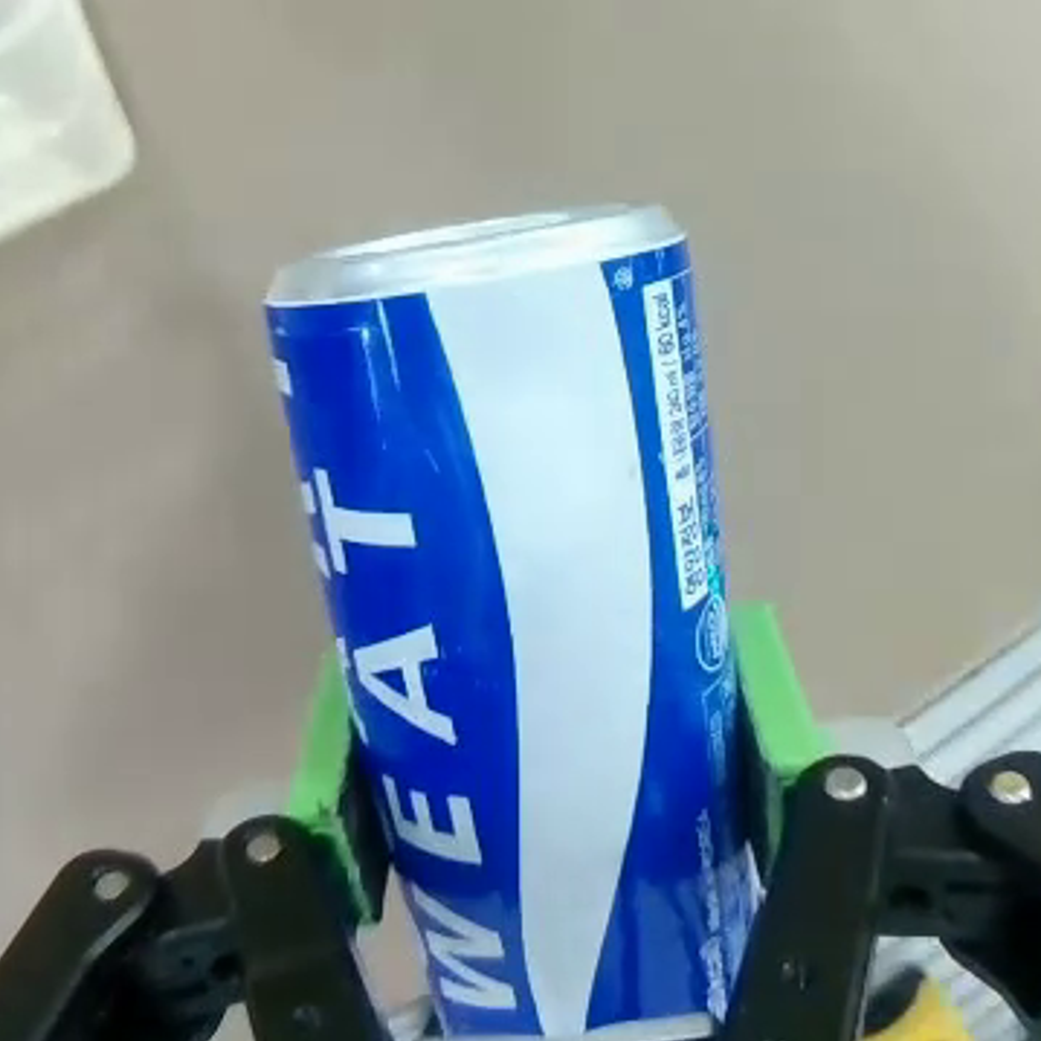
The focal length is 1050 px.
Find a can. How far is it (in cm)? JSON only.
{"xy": [494, 474], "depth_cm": 10.6}
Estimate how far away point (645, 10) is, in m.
0.422
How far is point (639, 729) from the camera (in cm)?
11.1
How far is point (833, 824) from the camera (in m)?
0.097
